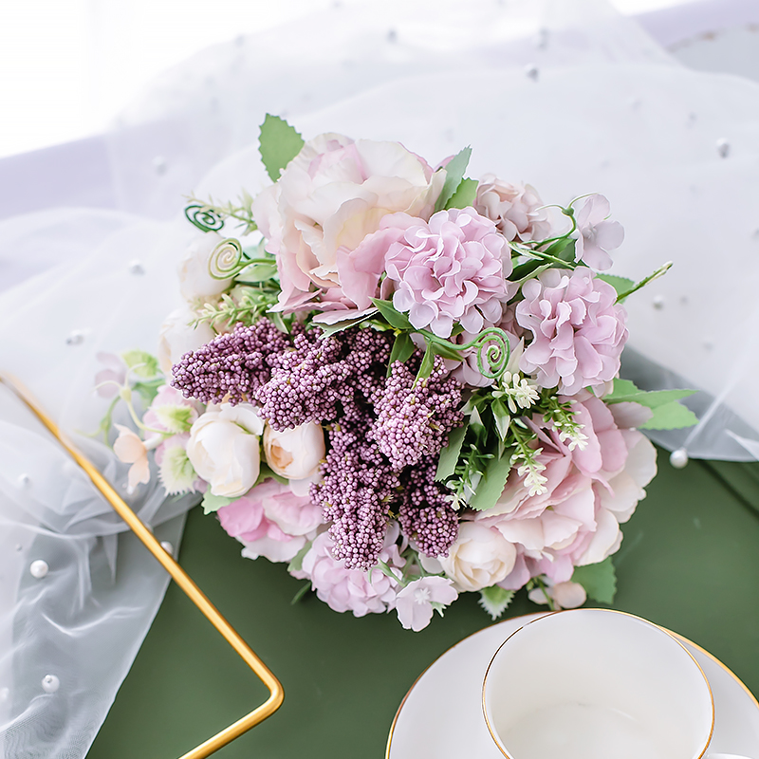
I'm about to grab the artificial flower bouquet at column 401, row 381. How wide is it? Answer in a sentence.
The real-world width of the artificial flower bouquet at column 401, row 381 is close to 205 millimeters.
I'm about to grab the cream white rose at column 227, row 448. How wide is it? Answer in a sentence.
The real-world width of the cream white rose at column 227, row 448 is close to 30 millimeters.
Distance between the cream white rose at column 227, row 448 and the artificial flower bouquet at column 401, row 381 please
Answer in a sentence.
distance from the cream white rose at column 227, row 448 to the artificial flower bouquet at column 401, row 381 is roughly 85 millimeters
